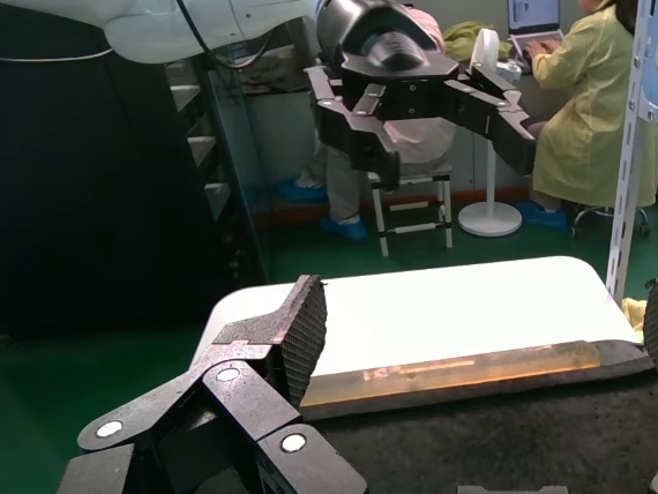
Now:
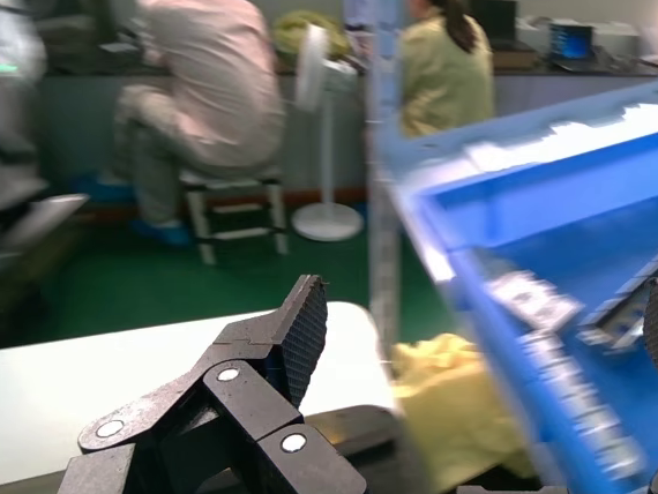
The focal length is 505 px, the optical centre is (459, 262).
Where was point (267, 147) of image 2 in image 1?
[443, 145]
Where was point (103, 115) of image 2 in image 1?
[305, 125]
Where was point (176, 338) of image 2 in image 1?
[428, 279]
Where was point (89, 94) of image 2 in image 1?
[294, 108]
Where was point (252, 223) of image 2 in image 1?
[422, 219]
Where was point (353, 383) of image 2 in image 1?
[598, 322]
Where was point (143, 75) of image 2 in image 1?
hidden
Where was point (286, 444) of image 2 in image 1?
on the gripper
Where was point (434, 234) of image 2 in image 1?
out of view
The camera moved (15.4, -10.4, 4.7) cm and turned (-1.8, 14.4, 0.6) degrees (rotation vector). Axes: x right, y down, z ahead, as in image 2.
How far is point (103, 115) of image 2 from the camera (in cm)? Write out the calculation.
Same point in image 1: (305, 125)
Lens distortion: small
Corrected for the turn = (305, 125) rotated by (1.8, -14.4, -0.6) degrees = (147, 92)
Parallax in x = 147 - 103 = 44 px
Pixels from centre = 147 - 459 = -312 px
Depth = (focal length × move right - pixels from centre × move ahead) / parallax = (505 × 15.4 - (-312) × 4.7) / 44 = (7777 - (-1466.4)) / 44 = 9243.4 / 44 = 210.1 cm
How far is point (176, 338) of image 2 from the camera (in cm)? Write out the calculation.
Same point in image 1: (428, 279)
Lens distortion: small
Corrected for the turn = (428, 279) rotated by (1.8, -14.4, -0.6) degrees = (296, 265)
Parallax in x = 296 - 176 = 120 px
Pixels from centre = 296 - 459 = -163 px
Depth = (focal length × move right - pixels from centre × move ahead) / parallax = (505 × 15.4 - (-163) × 4.7) / 120 = (7777 - (-766.1)) / 120 = 8543.1 / 120 = 71.2 cm
